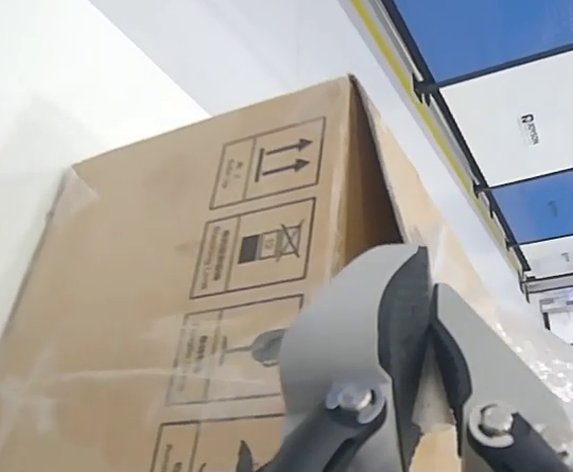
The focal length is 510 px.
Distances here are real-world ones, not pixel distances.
**Question:** How far from the spot at pixel (87, 260) is the spot at pixel (214, 140)?
**Answer:** Approx. 7.3 centimeters.

**Question:** Give the depth of the spot at pixel (214, 140) relative to the camera.
**Answer:** Approx. 23.0 centimeters.

**Question:** please estimate depth for the spot at pixel (159, 158)
**Answer:** Approx. 24.6 centimeters.

